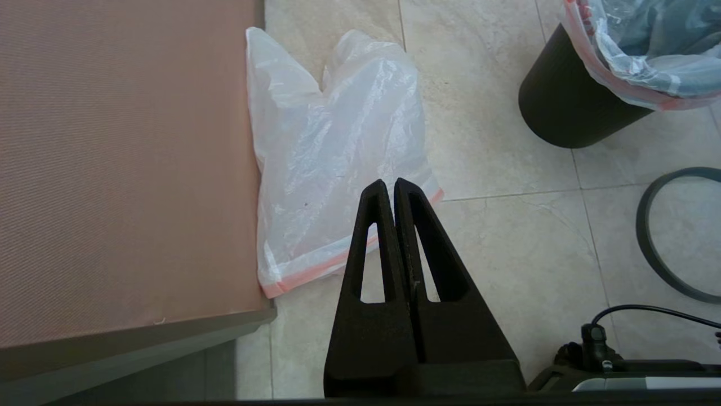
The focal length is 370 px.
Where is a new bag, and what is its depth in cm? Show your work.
Pixel: (332, 158)
Edges: (257, 163), (425, 154)
Size in pixels = √((425 − 257)² + (163 − 154)²) = 168 px
Actual size ≈ 27.2 cm
Depth = focal length × actual size / size in pixels = 370 × 27.2 / 168 = 59.9 cm
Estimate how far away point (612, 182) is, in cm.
71.5
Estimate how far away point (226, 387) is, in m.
0.649
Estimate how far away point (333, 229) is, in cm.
57.8
